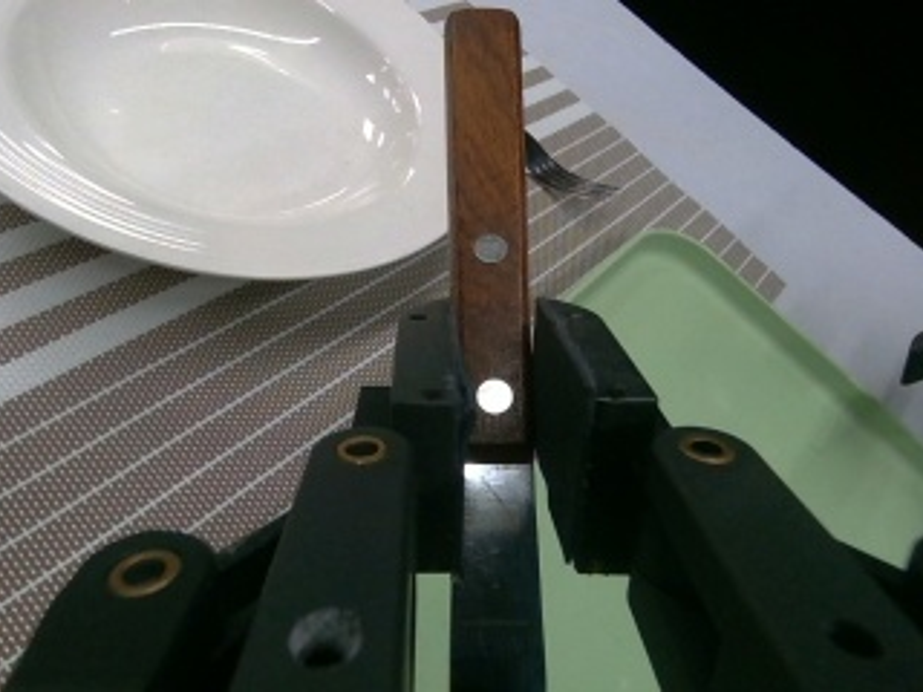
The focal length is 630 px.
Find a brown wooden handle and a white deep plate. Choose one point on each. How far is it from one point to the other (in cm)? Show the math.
Brown wooden handle: pixel (486, 183), depth ≈ 10.4 cm
White deep plate: pixel (214, 131), depth ≈ 25.4 cm
Offset in the image plane ≈ 11.4 cm
Depth offset = 25.4 − 10.4 = 15.0 cm
Straight-line distance = √(offset in the image plane² + depth offset²) = √(11.4² + 15.0²) = 18.8 cm
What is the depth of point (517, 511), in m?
0.089
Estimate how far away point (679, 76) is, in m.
0.448
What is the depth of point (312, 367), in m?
0.222
